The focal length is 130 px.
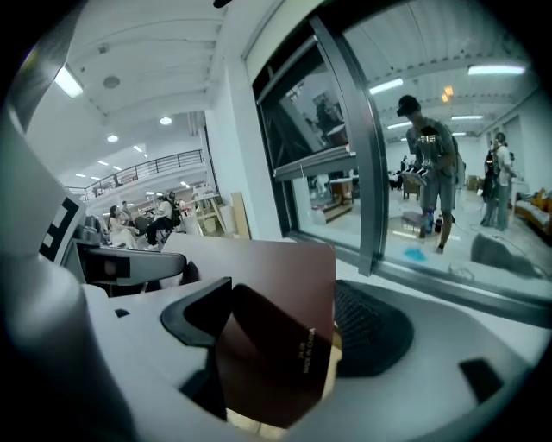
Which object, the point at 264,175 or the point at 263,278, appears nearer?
the point at 263,278

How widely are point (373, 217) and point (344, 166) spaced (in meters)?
0.31

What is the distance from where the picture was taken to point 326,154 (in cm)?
68.5

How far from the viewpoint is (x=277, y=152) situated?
1160 mm

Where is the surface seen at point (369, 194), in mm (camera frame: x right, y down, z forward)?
(415, -114, 534)

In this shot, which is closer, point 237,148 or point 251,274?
point 251,274

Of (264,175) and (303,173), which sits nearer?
(303,173)

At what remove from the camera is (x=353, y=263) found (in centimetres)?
76.1

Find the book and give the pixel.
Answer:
(276, 341)

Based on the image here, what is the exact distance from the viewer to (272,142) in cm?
112.7

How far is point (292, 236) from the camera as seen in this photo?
1326 mm

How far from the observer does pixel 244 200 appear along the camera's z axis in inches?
53.90

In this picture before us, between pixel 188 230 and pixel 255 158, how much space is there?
271.3cm

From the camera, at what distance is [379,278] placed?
601mm

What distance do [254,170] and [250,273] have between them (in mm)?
1173

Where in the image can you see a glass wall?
(371,156)

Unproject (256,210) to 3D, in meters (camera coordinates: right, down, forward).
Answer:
(-0.229, -0.085, 1.227)

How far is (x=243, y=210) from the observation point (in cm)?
150.3

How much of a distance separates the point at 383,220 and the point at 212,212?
7.312ft
